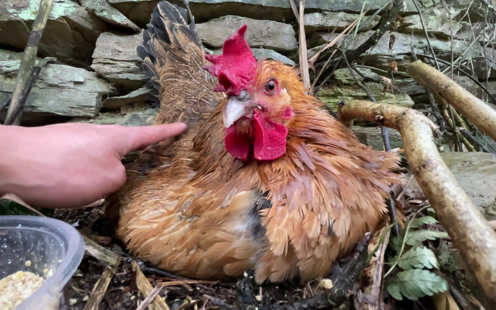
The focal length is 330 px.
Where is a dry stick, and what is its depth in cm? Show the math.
Pixel: (384, 140)
Edges: (341, 49), (399, 234)
Size in pixels = √((399 − 341)² + (234 − 49)²) = 194 px
Actual size ≈ 20.4 cm
Depth = focal length × actual size / size in pixels = 330 × 20.4 / 194 = 34.7 cm
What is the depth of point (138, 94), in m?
0.513
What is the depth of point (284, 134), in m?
0.264
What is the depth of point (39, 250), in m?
0.248
